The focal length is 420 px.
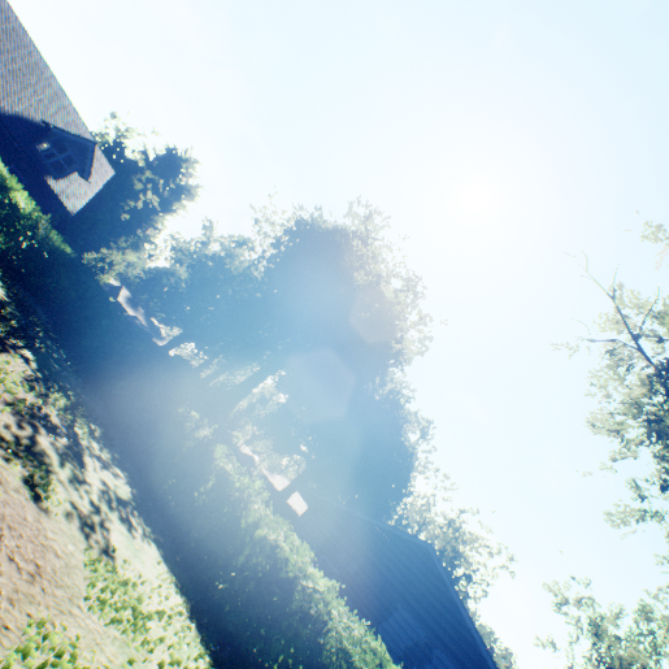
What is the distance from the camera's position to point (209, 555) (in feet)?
33.9

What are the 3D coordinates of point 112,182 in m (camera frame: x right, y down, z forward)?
(-28.72, -19.64, 55.93)

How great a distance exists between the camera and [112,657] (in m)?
4.98

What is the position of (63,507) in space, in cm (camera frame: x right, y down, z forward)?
(-429, 275, 672)

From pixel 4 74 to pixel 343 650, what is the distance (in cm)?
3170

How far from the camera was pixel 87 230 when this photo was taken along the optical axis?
57.6 meters

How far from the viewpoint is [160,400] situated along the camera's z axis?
1477 cm

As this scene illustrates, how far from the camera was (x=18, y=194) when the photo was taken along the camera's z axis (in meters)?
17.3

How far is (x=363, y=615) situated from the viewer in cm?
1478

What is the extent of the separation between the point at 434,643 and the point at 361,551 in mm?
3992

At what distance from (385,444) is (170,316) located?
148 ft

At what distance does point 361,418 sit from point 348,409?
10.2 feet

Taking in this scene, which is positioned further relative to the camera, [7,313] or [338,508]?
[338,508]

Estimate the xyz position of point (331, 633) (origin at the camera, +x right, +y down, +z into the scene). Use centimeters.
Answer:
(-4, 602, 820)

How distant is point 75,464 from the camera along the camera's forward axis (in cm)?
849

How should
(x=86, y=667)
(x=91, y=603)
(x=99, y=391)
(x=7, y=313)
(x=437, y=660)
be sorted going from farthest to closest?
(x=99, y=391)
(x=437, y=660)
(x=7, y=313)
(x=91, y=603)
(x=86, y=667)

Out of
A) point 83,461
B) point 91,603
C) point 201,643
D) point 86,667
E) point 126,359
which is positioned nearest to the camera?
point 86,667

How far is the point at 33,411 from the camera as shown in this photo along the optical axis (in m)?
8.55

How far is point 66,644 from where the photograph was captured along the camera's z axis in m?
4.54

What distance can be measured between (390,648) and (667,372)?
46.9ft

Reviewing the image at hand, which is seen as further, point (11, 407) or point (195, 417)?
point (195, 417)

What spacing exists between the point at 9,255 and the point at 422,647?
21889 mm
